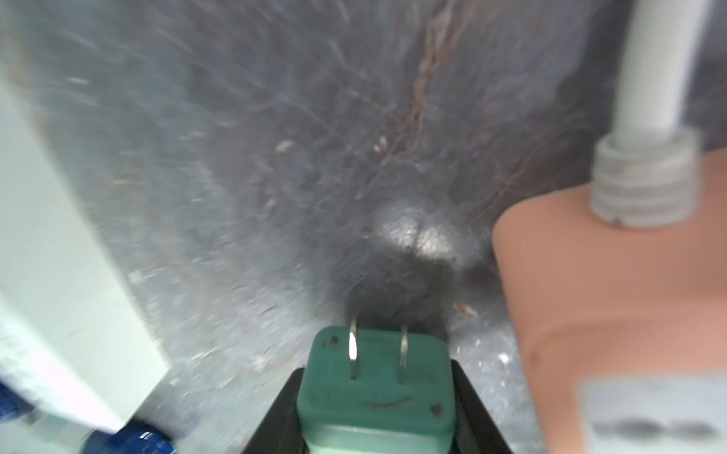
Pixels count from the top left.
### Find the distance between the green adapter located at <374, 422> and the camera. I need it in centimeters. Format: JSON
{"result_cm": 6.4}

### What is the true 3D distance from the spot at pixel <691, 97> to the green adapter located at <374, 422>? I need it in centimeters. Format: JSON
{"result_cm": 8.5}

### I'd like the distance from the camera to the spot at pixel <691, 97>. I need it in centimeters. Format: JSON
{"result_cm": 4.8}

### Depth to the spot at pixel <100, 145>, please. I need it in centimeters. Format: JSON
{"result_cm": 8.8}

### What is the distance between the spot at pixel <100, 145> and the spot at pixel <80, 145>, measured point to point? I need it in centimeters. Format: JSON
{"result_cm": 0.8}

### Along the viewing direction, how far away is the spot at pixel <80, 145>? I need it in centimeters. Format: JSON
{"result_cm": 9.0}

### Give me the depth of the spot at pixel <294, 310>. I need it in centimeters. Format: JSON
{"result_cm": 11.0}

